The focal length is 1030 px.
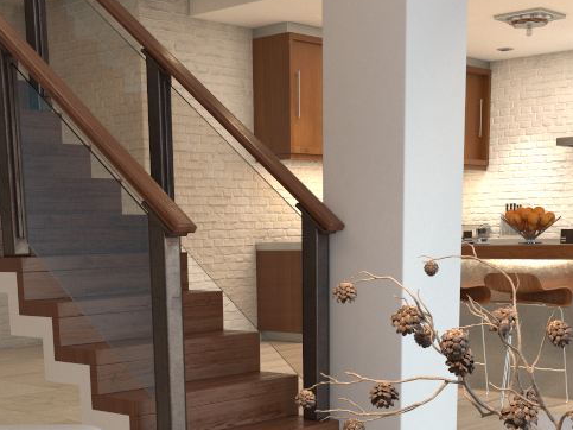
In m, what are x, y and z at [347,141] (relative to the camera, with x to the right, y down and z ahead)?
(0.26, -0.30, 4.71)

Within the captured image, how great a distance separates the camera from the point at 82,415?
4393 mm

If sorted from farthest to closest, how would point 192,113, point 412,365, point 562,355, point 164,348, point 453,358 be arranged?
point 562,355 > point 192,113 > point 412,365 > point 164,348 > point 453,358

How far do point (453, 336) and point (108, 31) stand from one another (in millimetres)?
4605

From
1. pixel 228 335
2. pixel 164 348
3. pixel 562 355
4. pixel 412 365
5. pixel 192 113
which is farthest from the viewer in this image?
pixel 562 355

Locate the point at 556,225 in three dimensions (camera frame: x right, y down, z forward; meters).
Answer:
(2.93, 0.12, 11.63)

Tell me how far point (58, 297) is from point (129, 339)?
696 mm

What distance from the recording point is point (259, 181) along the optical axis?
196 inches

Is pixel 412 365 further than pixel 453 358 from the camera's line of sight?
Yes

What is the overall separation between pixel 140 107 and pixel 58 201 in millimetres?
1129

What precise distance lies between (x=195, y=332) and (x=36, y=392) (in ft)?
7.15

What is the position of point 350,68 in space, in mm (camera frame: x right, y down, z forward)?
(270, -599, 4708)

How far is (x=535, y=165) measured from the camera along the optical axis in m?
11.8

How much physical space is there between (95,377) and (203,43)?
569 centimetres

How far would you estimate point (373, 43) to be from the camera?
4627 mm

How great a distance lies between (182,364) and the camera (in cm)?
408

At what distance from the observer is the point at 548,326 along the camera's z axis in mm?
1393

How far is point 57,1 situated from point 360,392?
2.80 metres

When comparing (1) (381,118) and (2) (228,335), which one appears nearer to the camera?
(1) (381,118)

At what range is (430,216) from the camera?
4643 millimetres

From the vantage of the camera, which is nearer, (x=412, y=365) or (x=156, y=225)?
(x=156, y=225)

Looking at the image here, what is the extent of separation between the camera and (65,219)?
14.8ft

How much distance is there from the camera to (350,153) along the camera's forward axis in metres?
4.70
